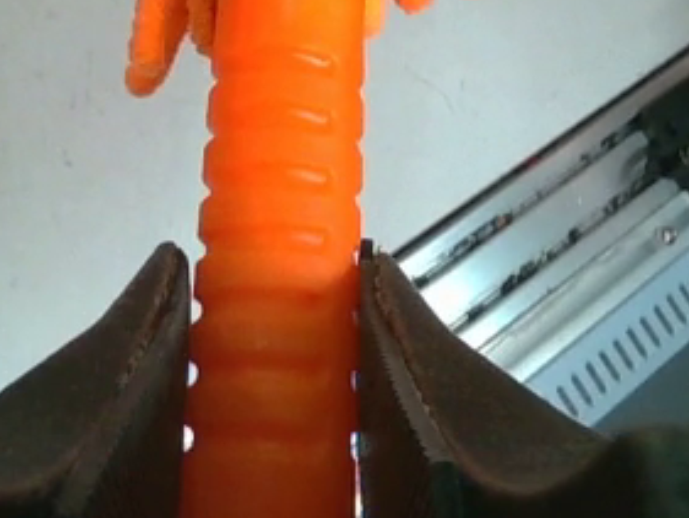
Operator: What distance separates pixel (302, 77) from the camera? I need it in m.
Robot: 0.139 m
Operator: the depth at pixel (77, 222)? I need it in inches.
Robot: 17.7 in
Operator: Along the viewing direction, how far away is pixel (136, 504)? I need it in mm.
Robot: 86 mm
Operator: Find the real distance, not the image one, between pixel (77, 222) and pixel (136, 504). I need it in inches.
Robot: 15.0 in
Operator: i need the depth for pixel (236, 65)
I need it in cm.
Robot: 14.0 cm
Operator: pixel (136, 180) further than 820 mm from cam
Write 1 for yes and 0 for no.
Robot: 0
